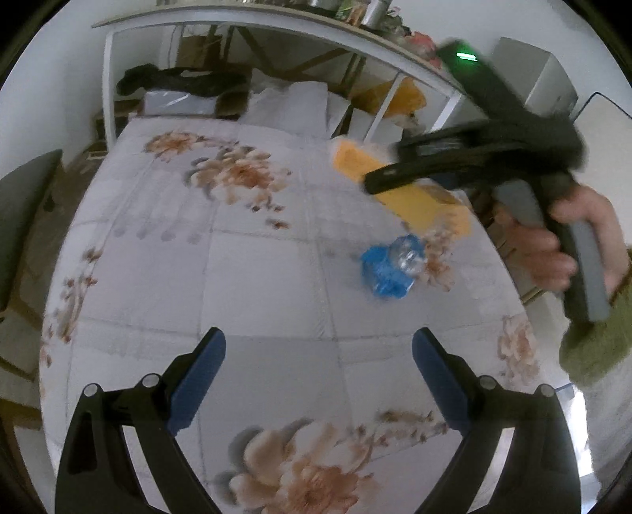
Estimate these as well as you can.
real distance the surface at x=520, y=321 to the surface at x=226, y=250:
42.6 cm
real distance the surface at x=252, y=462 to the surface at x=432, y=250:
30.4 cm
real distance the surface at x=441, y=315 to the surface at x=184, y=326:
23.9 cm
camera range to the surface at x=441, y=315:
23.2 cm
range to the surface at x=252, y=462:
10.8 cm
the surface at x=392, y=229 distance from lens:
29.2 cm
